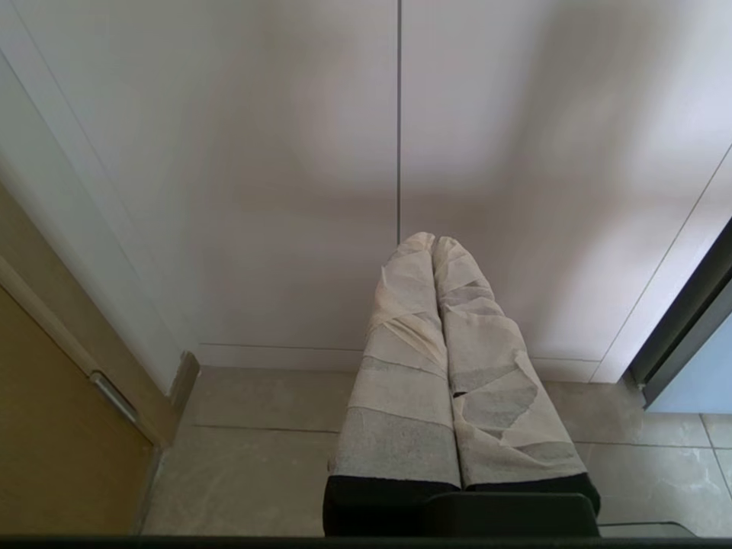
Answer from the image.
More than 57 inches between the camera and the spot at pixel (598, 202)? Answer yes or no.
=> no
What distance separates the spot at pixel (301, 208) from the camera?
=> 81.6 centimetres
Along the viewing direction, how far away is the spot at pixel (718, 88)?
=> 61.3 centimetres
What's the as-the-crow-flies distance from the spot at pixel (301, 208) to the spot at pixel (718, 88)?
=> 59.7 centimetres
